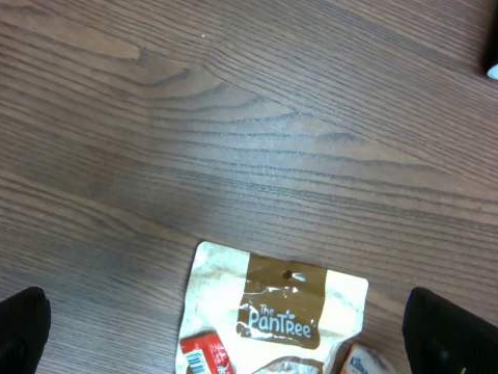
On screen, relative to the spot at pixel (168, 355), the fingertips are higher.
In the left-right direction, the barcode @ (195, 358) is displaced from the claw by 2 cm to the left.
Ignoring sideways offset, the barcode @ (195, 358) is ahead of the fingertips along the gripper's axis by 11 cm.
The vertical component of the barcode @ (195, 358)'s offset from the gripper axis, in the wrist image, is 16 cm down.
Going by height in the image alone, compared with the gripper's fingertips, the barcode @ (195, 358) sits lower.
